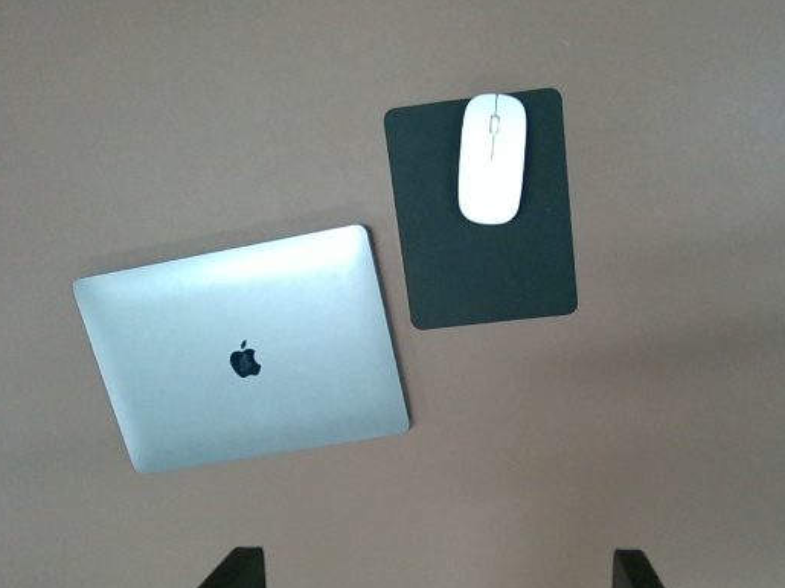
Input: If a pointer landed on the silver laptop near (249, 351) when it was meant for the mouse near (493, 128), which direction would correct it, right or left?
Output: right
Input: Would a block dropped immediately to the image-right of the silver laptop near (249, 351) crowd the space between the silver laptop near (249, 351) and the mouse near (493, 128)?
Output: yes
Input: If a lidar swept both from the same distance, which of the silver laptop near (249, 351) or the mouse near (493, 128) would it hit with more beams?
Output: the silver laptop
